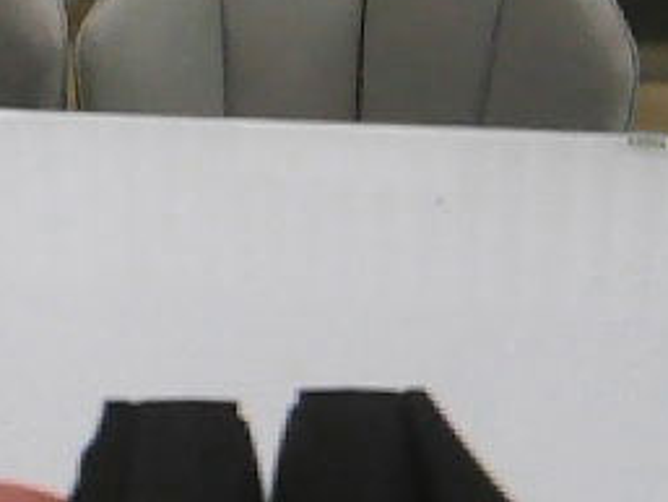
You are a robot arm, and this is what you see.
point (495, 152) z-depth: 87.1 cm
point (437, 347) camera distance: 62.9 cm
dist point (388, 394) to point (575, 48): 99.3 cm
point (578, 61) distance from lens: 107.0 cm
